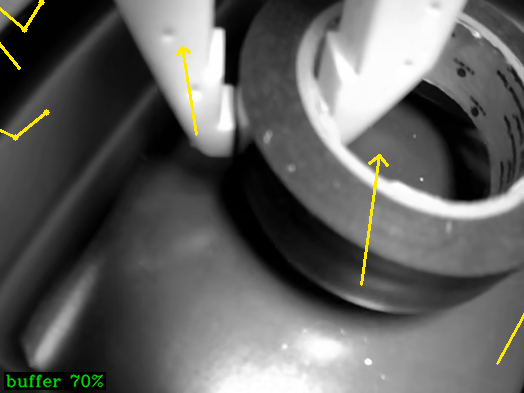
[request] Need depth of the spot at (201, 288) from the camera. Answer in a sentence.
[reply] Along the camera's viewing axis, the spot at (201, 288) is 0.103 m out.
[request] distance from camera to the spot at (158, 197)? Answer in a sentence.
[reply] The camera sees the spot at (158, 197) at a depth of 0.115 m.
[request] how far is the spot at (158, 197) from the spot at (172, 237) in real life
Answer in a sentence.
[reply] In the real scene, the spot at (172, 237) and the spot at (158, 197) are separated by 0.025 m, point to point.
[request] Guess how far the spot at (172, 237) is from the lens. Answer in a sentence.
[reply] From where the picture was taken, the spot at (172, 237) is about 0.110 m away.
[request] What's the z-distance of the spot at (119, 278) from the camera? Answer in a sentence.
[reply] From where the picture was taken, the spot at (119, 278) is about 0.101 m away.
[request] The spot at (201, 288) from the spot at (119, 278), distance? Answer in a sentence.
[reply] distance from the spot at (201, 288) to the spot at (119, 278) is roughly 0.041 m
